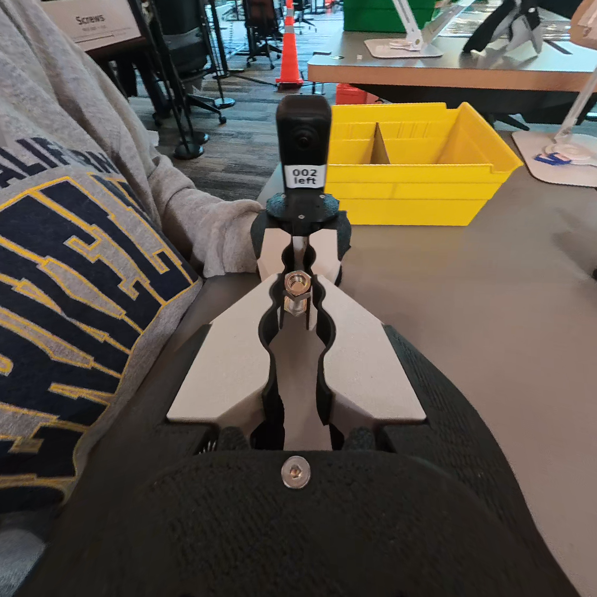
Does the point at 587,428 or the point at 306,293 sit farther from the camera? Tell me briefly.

The point at 587,428 is further.

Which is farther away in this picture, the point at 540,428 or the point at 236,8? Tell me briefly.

The point at 236,8 is the more distant one.

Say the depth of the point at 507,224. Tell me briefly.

That's 39.3 cm.

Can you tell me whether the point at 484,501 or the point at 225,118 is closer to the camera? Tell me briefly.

The point at 484,501, by the look of it.

